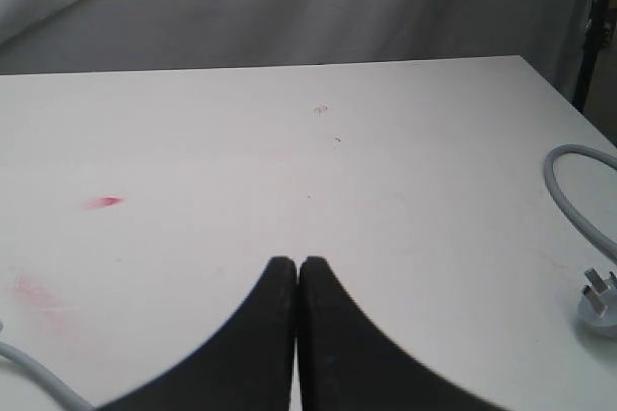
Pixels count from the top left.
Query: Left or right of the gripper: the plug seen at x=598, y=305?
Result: right
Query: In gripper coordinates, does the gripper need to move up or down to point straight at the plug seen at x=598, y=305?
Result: down
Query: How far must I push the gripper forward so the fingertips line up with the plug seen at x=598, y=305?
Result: roughly 14.4 cm
